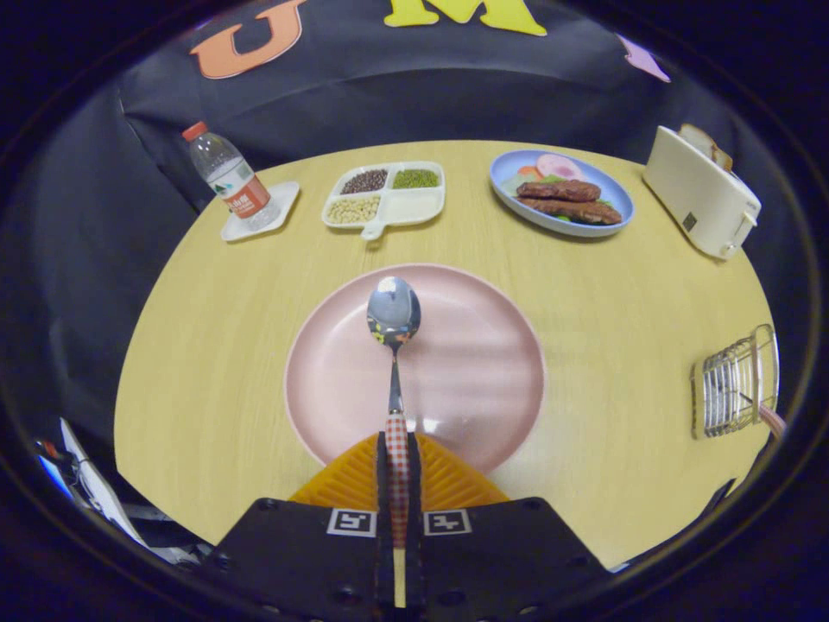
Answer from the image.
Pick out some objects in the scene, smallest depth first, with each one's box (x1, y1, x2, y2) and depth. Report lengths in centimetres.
pink plate: [284, 263, 546, 473]; 21.9 cm
brown sausage: [520, 197, 622, 225]; 24.1 cm
plastic water bottle: [182, 122, 279, 231]; 24.3 cm
brown sausage: [517, 181, 601, 202]; 25.7 cm
white divided tray: [321, 162, 446, 241]; 32.8 cm
blue plate: [490, 149, 635, 238]; 33.6 cm

